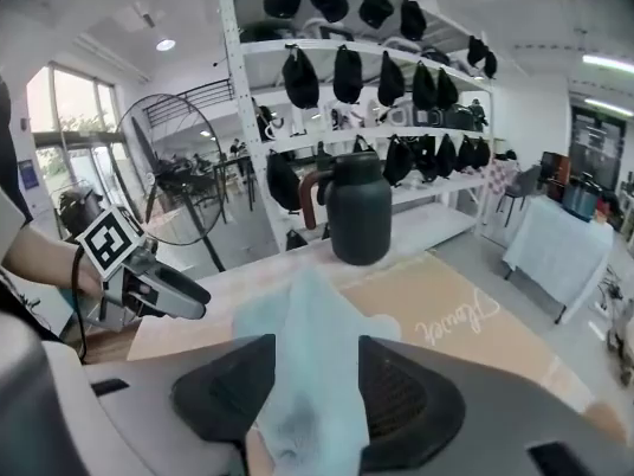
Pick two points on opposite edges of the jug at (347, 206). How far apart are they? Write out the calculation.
Physical span: about 21.5 cm
Opposite edges: (339, 157), (357, 264)
Span in the image = sqrt((357 - 339)^2 + (264 - 157)^2) = 109 px
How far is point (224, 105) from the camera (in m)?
3.751
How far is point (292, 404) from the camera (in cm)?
17.1
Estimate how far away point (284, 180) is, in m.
0.671
